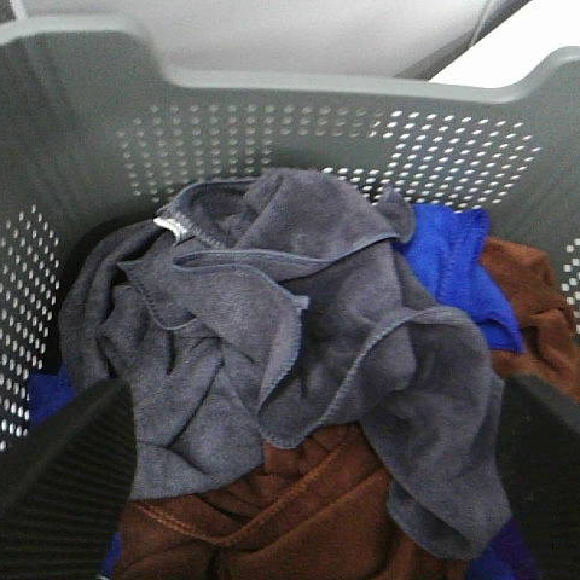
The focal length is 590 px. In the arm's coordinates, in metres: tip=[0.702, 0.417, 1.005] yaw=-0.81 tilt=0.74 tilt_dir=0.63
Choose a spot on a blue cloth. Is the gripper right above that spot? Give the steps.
Blue cloth: pixel (451, 259)
Where the gripper would land: (259, 464)
Gap right in the image ≈ 0.118 m
Gap up in the image ≈ 0.125 m
Image right, in the arm's axes = (cos(yaw), sin(yaw)) = (cos(-0.81), sin(-0.81)) = (0.689, -0.724)
Image up, in the arm's axes = (-sin(yaw), cos(yaw)) = (0.724, 0.689)
Move = gap right × image right + gap up × image up = 0.118 × (0.689, -0.724) + 0.125 × (0.724, 0.689) = (0.172, 0.001) m
Target = tip + move = (0.702, 0.417) + (0.172, 0.001) = (0.874, 0.418) m
Distance to move = √(0.172² + 0.001²) = 0.172 m
Lined up (within 0.02 m)? 0.172 ≥ 0.02, so no
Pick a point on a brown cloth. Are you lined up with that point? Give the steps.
Brown cloth: pixel (295, 509)
Where the gripper would land: (259, 464)
Gap right in the image ≈ 0.019 m
Gap up in the image ≈ -0.021 m
Image right, in the arm's axes = (cos(yaw), sin(yaw)) = (cos(-0.81), sin(-0.81)) = (0.689, -0.724)
Image up, in the arm's axes = (-sin(yaw), cos(yaw)) = (0.724, 0.689)
Move = gap right × image right + gap up × image up = 0.019 × (0.689, -0.724) + (-0.021) × (0.724, 0.689) = (-0.002, -0.028) m
Target = tip + move = (0.702, 0.417) + (-0.002, -0.028) = (0.700, 0.389) m
Distance to move = √((-0.002)² + (-0.028)²) = 0.028 m
Lined up (within 0.02 m)? 0.028 ≥ 0.02, so no
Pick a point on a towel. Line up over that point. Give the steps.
Towel: pixel (295, 351)
Where the gripper would land: (259, 464)
Gap right in the image ≈ 0.012 m
Gap up in the image ≈ 0.048 m
Image right, in the arm's axes = (cos(yaw), sin(yaw)) = (cos(-0.81), sin(-0.81)) = (0.689, -0.724)
Image up, in the arm's axes = (-sin(yaw), cos(yaw)) = (0.724, 0.689)
Move = gap right × image right + gap up × image up = 0.012 × (0.689, -0.724) + 0.048 × (0.724, 0.689) = (0.043, 0.024) m
Target = tip + move = (0.702, 0.417) + (0.043, 0.024) = (0.745, 0.441) m
Distance to move = √(0.043² + 0.024²) = 0.049 m
Lined up already (within 0.02 m)? 0.049 ≥ 0.02, so no
